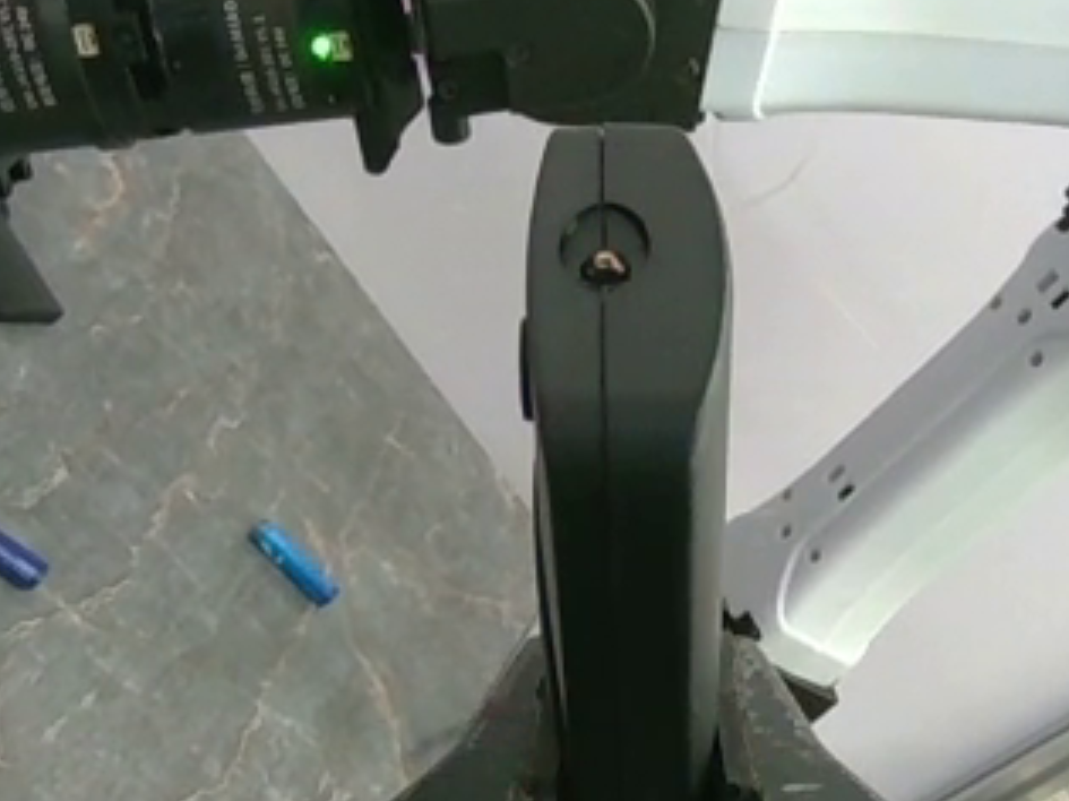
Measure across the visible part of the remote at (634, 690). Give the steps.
Physical size ≈ 1.3 cm
Edges: (550, 687), (716, 693)
Size in the image = √((716 - 550)² + (693 - 687)²) = 166 px
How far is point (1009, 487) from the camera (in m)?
0.483
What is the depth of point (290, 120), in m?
0.334
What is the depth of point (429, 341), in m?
0.835
